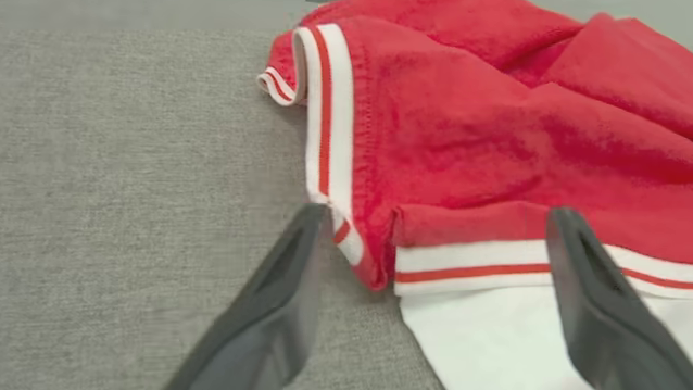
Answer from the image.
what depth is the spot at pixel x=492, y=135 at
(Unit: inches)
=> 7.5 inches
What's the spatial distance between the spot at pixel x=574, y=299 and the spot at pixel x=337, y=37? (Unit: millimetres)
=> 133 millimetres
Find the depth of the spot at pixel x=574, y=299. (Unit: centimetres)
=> 8.3 centimetres
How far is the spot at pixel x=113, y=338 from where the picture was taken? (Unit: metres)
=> 0.156 metres
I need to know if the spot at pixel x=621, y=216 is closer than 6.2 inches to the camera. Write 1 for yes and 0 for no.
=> 0
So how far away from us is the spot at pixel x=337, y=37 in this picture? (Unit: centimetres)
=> 18.7 centimetres
